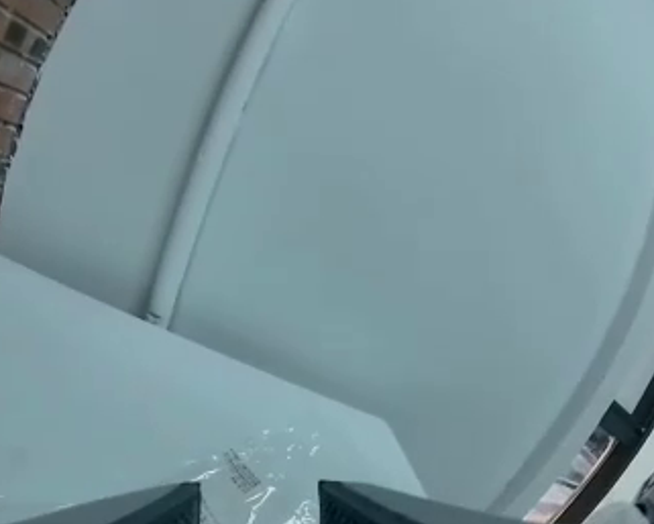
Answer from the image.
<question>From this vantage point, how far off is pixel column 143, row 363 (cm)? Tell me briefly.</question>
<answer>30.4 cm.</answer>
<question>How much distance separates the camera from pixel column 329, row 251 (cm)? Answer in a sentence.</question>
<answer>I'd say 51.9 cm.</answer>
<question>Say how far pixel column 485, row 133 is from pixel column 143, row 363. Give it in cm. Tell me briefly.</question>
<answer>65.3 cm or so.</answer>
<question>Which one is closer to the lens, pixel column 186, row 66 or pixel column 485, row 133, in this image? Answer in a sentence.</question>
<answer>It looks like pixel column 186, row 66 is nearer.</answer>
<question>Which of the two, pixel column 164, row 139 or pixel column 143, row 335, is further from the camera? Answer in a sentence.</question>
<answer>Pixel column 164, row 139 is farther.</answer>
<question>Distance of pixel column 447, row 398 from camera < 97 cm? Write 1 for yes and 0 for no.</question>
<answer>1</answer>
